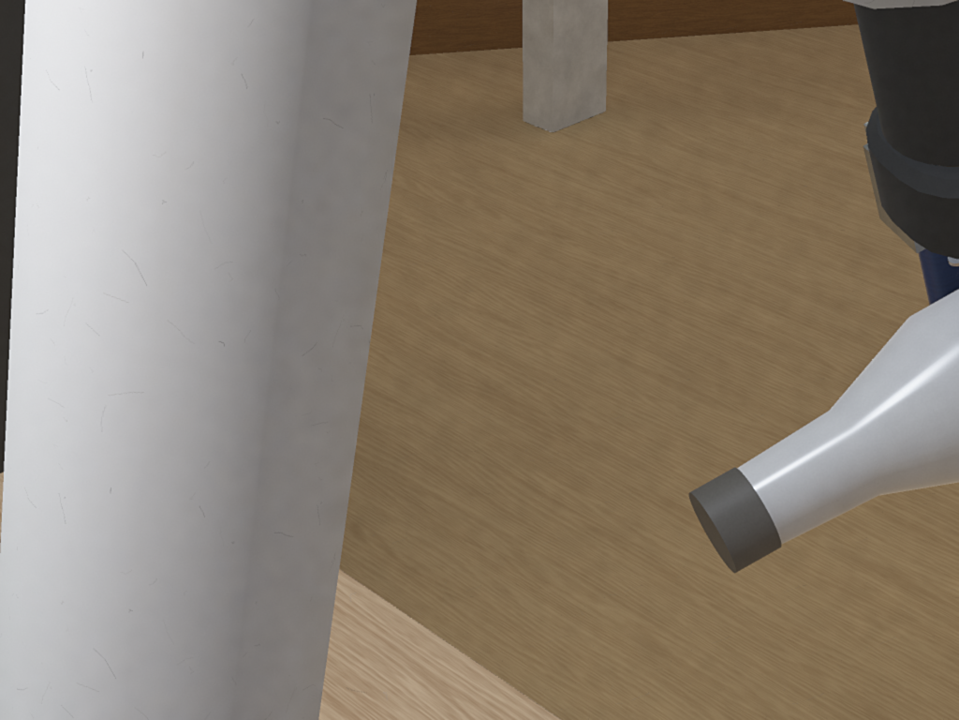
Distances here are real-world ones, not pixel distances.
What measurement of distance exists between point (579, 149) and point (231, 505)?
325.3 centimetres

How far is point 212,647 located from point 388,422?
2.316m

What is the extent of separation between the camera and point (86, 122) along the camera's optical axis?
1.069 feet

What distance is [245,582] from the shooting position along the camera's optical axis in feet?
1.195

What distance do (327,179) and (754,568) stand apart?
2.076m

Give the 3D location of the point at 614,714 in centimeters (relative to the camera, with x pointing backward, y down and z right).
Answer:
(-210.4, 43.0, 16.4)

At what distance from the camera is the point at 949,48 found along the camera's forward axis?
0.457m

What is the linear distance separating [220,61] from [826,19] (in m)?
4.010

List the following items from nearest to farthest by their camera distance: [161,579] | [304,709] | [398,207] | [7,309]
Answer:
[161,579] < [304,709] < [7,309] < [398,207]

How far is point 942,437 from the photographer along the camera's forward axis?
1.800 feet

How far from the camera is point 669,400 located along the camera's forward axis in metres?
2.720

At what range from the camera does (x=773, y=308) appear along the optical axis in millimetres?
2969

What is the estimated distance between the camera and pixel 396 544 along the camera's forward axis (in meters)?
2.411

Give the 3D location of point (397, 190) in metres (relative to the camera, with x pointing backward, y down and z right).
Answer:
(-3.411, -0.332, -0.161)

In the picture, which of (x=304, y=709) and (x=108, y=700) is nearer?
(x=108, y=700)

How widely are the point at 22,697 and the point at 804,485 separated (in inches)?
10.59

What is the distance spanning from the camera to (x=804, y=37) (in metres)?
4.106

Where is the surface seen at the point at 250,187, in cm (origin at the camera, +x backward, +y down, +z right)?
(-32.7, -3.2, -4.3)

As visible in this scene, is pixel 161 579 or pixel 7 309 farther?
pixel 7 309

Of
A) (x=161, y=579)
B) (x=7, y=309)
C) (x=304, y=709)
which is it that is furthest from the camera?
(x=7, y=309)

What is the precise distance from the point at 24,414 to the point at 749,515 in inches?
10.48

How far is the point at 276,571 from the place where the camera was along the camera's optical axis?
0.369m
